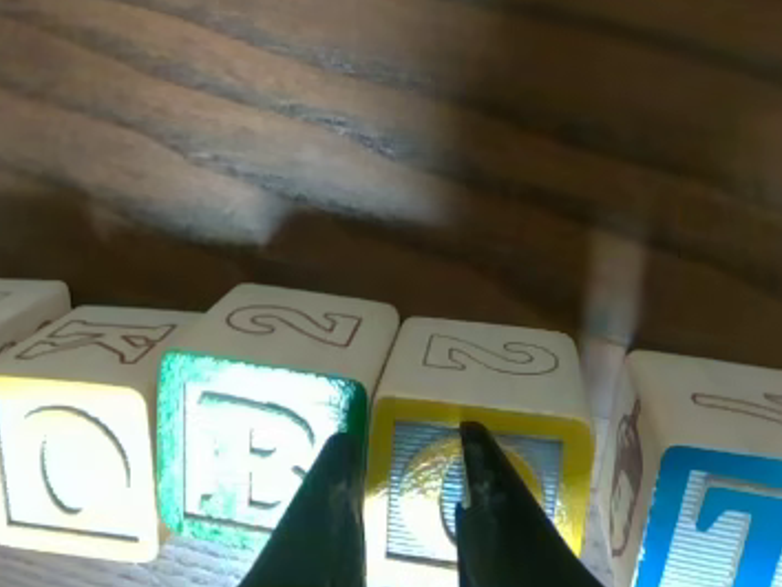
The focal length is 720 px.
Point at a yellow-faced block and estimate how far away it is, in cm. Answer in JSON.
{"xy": [58, 398], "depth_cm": 10.4}
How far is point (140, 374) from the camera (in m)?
0.105
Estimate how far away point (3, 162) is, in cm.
13.0
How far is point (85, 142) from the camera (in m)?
0.126
